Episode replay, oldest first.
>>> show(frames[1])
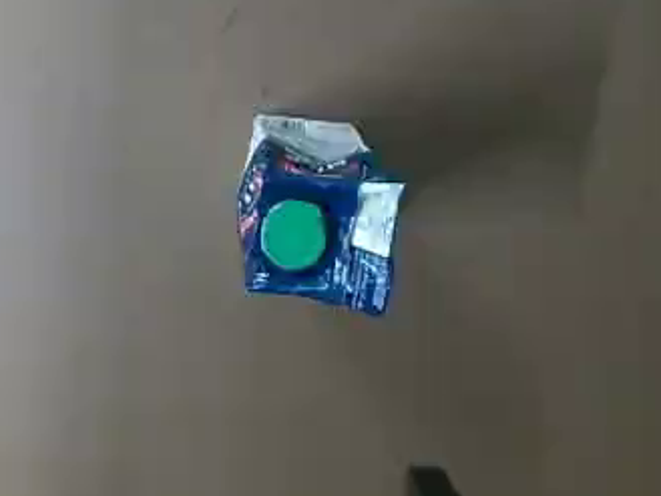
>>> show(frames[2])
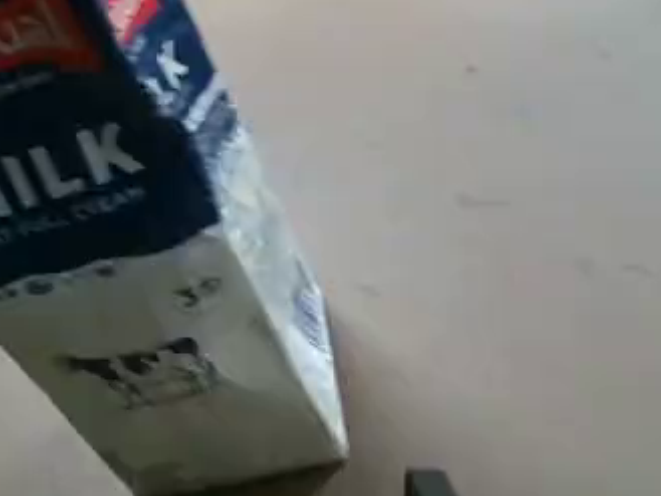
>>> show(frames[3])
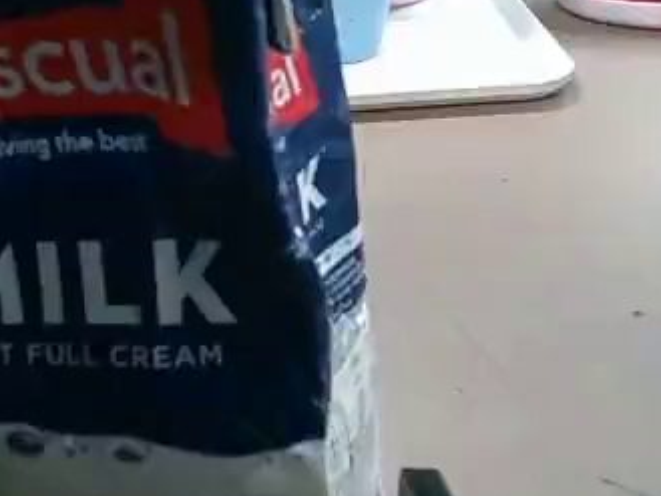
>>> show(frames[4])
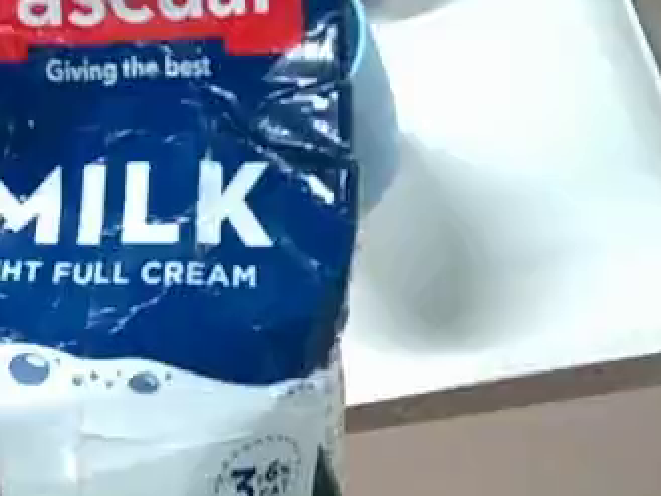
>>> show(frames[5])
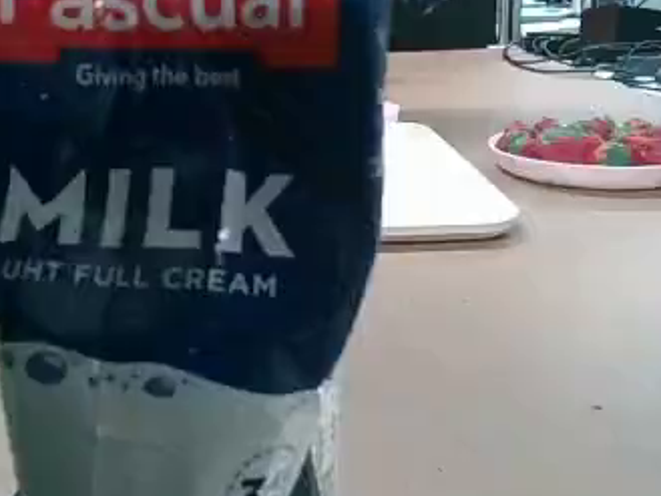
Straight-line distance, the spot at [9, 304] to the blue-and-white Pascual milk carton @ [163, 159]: 1.0 inches.
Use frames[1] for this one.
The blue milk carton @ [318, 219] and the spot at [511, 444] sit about 13.3 inches from each other.
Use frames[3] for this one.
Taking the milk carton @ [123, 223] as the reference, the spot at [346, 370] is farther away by 1.7 inches.
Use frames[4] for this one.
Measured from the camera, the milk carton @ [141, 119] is 3.7 inches away.
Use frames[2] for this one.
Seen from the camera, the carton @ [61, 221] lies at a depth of 6.5 inches.
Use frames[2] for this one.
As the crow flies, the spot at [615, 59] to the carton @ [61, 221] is 10.7 inches.
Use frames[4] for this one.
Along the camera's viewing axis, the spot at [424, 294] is 13.9 inches out.
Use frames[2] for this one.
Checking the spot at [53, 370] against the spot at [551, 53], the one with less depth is the spot at [53, 370].
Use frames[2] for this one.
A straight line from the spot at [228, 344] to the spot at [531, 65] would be 8.9 inches long.
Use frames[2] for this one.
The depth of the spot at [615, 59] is 13.9 inches.
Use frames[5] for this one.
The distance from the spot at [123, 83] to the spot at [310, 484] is 2.6 inches.
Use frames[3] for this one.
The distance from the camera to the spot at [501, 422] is 10.5 inches.
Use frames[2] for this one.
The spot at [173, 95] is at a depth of 6.7 inches.
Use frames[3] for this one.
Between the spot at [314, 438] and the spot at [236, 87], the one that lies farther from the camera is the spot at [314, 438].
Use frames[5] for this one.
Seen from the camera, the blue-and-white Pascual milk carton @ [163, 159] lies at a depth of 3.5 inches.
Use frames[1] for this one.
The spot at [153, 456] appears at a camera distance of 24.2 inches.
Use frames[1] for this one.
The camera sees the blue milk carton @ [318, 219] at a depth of 15.1 inches.
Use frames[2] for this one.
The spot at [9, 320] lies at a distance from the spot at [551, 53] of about 10.9 inches.
